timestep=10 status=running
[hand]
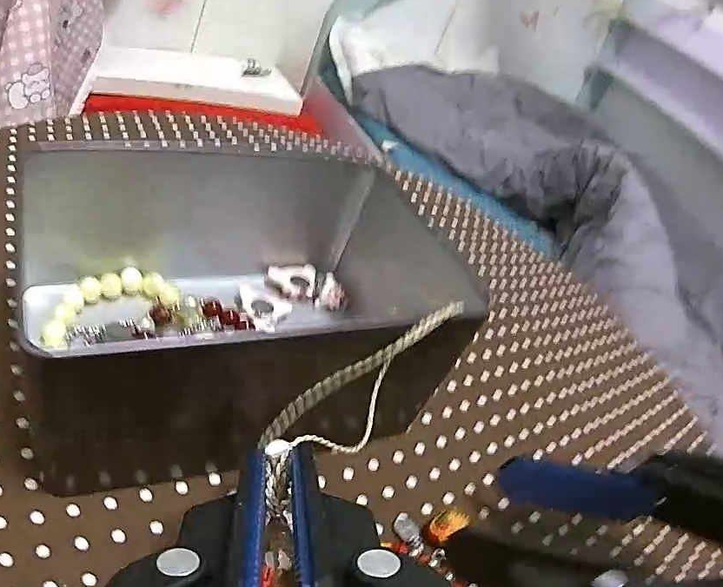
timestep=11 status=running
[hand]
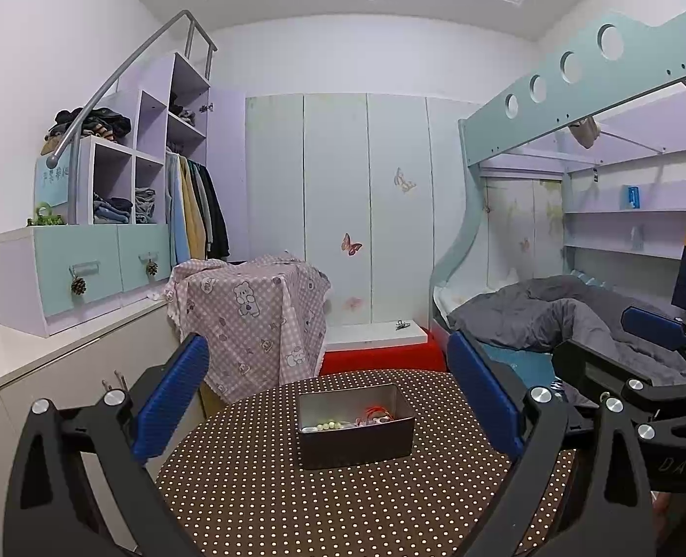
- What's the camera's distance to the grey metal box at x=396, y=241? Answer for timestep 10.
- ~0.215 metres
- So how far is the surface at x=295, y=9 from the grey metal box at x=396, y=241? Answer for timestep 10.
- ~1.503 metres
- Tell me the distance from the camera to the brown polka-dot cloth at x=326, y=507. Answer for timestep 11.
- ~0.265 metres
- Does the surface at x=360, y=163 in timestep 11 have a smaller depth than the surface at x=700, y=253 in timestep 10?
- no
